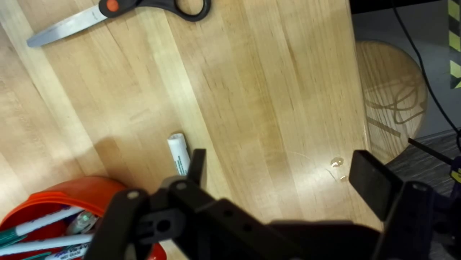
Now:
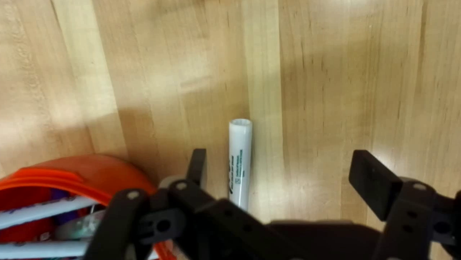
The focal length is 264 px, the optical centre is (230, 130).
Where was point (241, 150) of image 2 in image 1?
[179, 156]
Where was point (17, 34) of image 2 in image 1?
[17, 109]
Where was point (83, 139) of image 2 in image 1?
[75, 168]
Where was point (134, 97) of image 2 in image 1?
[101, 133]
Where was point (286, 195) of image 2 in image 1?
[228, 181]
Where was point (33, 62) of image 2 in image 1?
[32, 124]
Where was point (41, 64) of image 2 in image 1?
[37, 125]
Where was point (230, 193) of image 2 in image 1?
hidden
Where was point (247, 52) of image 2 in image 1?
[167, 87]
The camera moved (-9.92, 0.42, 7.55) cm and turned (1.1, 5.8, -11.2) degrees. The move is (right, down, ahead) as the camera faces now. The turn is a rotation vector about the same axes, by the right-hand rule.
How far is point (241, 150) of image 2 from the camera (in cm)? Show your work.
In image 1: (179, 156)
Lens distortion: small
Without the rotation = (179, 156) rotated by (-1.1, -5.8, 11.2) degrees = (146, 148)
Parallax in x = 146 − 241 = -95 px
Pixels from centre = 146 − 230 = -84 px
Depth = (focal length × move right − pixels from centre × move ahead) ÷ parallax = (264 × (-9.92) − (-84) × 7.55) ÷ (-95) = (-2618.88 − (-634.2)) ÷ (-95) = -1984.68 ÷ (-95) = 20.9 cm
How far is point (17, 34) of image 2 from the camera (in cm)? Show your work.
In image 1: (17, 109)
Lens distortion: small
Without the rotation = (17, 109) rotated by (-1.1, -5.8, 11.2) degrees = (-22, 65)
Parallax in x = -22 − 17 = -39 px
Pixels from centre = -22 − 230 = -252 px
Depth = (focal length × move right − pixels from centre × move ahead) ÷ parallax = (264 × (-9.92) − (-252) × 7.55) ÷ (-39) = (-2618.88 − (-1902.6)) ÷ (-39) = -716.28 ÷ (-39) = 18.4 cm
